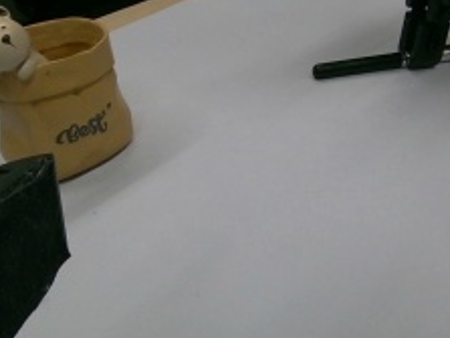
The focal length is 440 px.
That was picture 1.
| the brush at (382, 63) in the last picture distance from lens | 0.348m |
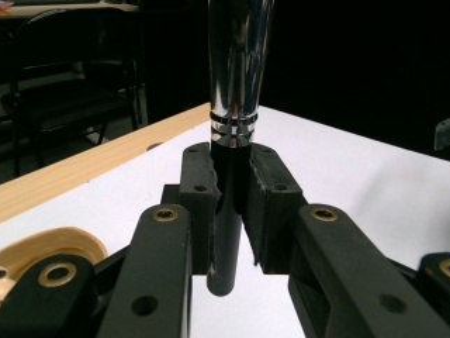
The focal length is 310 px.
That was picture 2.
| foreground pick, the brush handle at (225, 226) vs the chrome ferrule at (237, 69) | the chrome ferrule |
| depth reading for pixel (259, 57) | 0.077m |
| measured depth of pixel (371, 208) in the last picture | 0.375m |
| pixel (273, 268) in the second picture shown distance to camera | 0.087m |
